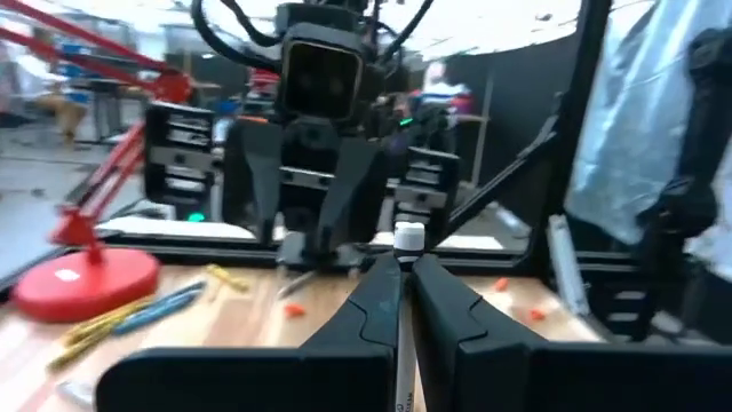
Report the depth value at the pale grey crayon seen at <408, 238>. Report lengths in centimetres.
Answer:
roughly 10.3 centimetres
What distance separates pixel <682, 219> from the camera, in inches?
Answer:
roughly 23.9 inches
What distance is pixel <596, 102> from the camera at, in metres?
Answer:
roughly 2.364 metres
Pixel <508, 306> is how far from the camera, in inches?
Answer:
roughly 20.7 inches
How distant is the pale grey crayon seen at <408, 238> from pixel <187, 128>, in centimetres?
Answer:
roughly 16.4 centimetres
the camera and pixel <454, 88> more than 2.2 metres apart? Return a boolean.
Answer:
true
